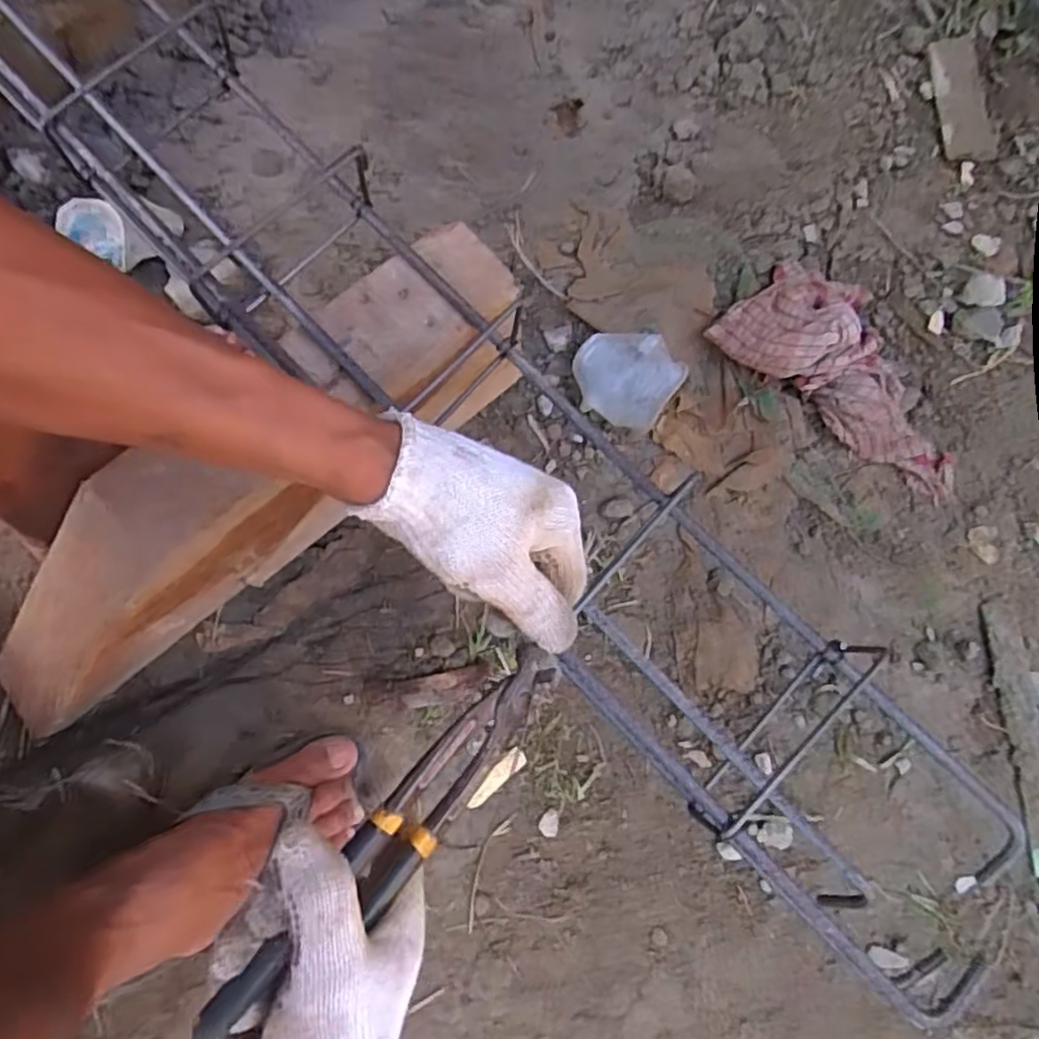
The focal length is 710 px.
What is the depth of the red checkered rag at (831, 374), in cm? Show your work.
Endpoints: (724, 312), (952, 489)
True size ≈ 25.9 cm
Size in pixels = sqrt((952 - 724)^2 + (489 - 312)^2) = 289 px
Depth = focal length * true size / size in pixels = 710 * 25.9 / 289 = 63.6 cm
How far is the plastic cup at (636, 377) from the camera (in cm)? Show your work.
Endpoints: (571, 371), (688, 371)
True size ≈ 10.3 cm
Size in pixels = 688 - 571 = 117 px
Depth = focal length * true size / size in pixels = 710 * 10.3 / 117 = 62.5 cm
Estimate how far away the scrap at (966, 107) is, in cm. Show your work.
Endpoints: (950, 38), (974, 161)
True size ≈ 13.0 cm
Size in pixels = sqrt((974 - 950)^2 + (161 - 38)^2) = 125 px
Depth = focal length * true size / size in pixels = 710 * 13.0 / 125 = 73.8 cm
